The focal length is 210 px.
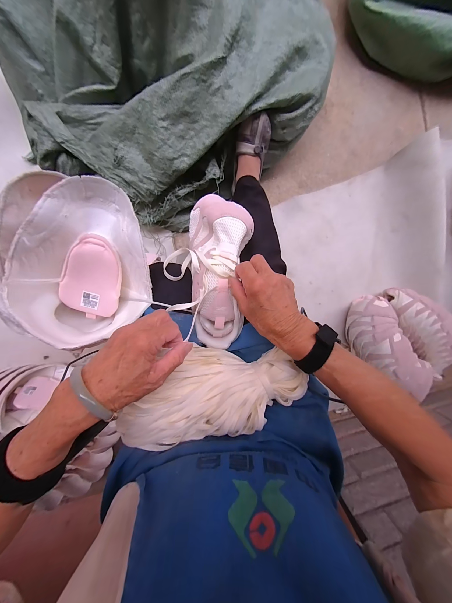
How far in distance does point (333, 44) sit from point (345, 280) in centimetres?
61.1

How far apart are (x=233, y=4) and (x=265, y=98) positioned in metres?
0.150

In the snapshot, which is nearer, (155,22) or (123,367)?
(123,367)

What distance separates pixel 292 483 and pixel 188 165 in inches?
25.02

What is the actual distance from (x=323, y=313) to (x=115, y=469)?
0.689 metres

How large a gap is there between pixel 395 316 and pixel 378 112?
0.710 metres

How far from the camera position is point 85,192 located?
0.265 metres

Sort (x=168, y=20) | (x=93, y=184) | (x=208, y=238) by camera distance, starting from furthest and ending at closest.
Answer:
1. (x=168, y=20)
2. (x=208, y=238)
3. (x=93, y=184)

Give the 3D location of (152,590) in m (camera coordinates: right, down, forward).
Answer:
(-0.057, 0.225, 0.163)

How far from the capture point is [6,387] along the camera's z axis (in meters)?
0.549

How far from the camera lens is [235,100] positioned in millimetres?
456

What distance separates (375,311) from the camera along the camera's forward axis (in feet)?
2.089

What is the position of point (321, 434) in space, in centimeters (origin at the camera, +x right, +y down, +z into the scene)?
(15.6, 21.5, 33.9)

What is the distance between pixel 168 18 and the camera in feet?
1.468

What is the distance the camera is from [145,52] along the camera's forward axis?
485 millimetres

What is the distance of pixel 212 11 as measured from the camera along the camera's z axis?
0.417 metres

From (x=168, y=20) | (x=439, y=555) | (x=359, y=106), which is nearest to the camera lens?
(x=439, y=555)

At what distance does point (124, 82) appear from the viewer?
559 mm

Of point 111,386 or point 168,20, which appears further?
point 168,20

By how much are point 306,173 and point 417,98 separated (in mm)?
493

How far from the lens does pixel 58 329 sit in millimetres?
303

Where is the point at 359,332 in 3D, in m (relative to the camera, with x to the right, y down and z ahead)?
(0.415, 0.096, 0.650)
